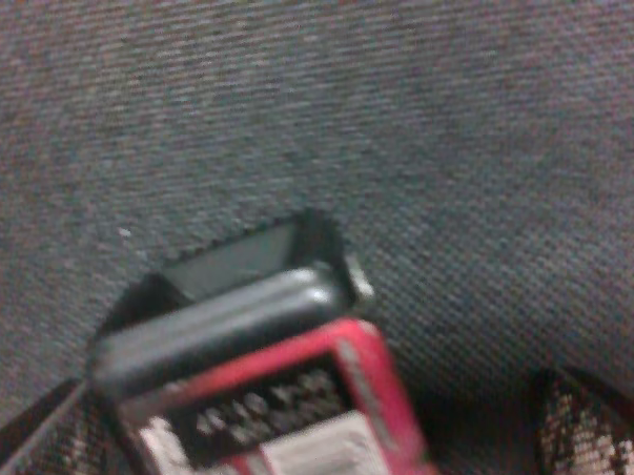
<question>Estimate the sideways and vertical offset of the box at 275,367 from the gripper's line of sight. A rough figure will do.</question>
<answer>That's 0 inches left and 1 inch up.</answer>
